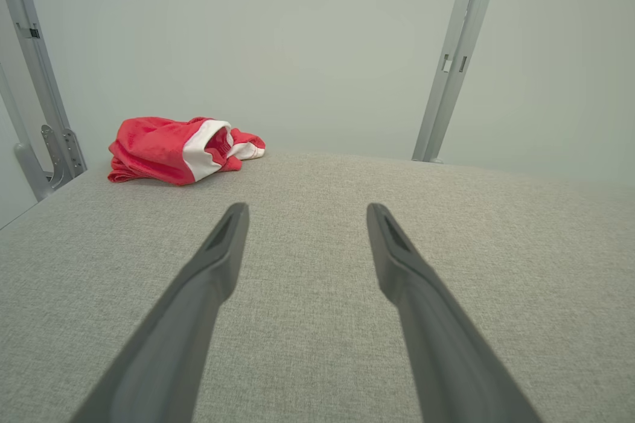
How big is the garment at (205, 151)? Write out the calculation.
True size ~ 18.6 cm
Endpoints: (110, 151), (264, 151)
Size in pixels = 264 - 110 = 154 px
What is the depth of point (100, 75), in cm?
66.1
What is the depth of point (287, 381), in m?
0.172
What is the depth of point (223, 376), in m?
0.171
